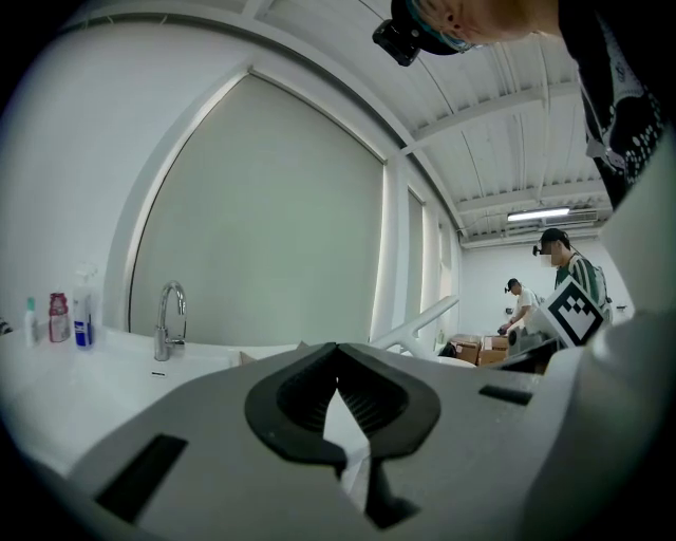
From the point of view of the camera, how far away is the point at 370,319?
1337mm

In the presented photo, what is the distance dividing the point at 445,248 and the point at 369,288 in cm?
236.2

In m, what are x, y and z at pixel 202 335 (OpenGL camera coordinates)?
(-0.623, -0.309, -0.572)

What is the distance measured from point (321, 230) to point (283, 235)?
0.887ft

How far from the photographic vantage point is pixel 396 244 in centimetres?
136.5

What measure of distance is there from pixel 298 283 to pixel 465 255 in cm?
456.7

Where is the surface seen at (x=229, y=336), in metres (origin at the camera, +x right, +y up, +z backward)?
(-0.524, -0.332, -0.654)

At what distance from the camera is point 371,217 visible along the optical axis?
4.597ft

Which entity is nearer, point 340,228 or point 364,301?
point 340,228

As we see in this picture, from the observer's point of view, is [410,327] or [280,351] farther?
[280,351]

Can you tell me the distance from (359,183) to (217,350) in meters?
1.50

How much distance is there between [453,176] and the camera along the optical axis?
201.9cm

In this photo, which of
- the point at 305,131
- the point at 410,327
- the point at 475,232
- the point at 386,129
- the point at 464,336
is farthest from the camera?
the point at 475,232

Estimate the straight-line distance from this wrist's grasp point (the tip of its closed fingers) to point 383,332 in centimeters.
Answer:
131.5

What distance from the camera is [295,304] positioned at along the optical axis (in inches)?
35.38

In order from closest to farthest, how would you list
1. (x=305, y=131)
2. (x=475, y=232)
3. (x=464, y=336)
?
1. (x=305, y=131)
2. (x=464, y=336)
3. (x=475, y=232)

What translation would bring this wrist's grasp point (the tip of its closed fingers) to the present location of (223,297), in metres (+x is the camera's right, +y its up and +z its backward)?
(-0.546, -0.084, -0.543)

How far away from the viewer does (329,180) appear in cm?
109.8

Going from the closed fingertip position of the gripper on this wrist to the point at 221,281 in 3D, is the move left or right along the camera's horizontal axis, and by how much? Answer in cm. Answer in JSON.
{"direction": "left", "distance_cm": 55.2}

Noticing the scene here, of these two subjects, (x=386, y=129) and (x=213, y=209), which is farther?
(x=386, y=129)

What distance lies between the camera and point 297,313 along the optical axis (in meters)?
0.91

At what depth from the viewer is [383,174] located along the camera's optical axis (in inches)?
63.03

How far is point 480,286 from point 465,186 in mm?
2574

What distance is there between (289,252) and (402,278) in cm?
100.3

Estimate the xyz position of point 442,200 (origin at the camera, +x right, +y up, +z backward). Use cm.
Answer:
(193.8, 127.0, -252.6)

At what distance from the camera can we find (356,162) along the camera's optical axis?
1.32 m

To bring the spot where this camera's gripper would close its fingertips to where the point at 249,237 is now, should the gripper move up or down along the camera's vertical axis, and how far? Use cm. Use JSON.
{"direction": "up", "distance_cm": 21.2}
